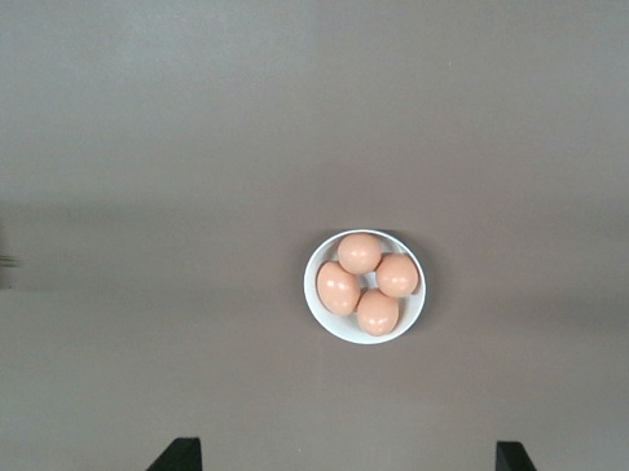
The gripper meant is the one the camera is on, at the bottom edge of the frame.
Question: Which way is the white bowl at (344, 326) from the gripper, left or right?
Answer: Hmm, left.

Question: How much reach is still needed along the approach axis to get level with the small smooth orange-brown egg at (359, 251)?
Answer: Still 31.4 cm.

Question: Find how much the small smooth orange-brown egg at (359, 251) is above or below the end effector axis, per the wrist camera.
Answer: 4.1 cm up.

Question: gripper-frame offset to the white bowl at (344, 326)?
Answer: Move the gripper 2.8 cm left, 3.9 cm down and 35.0 cm forward.

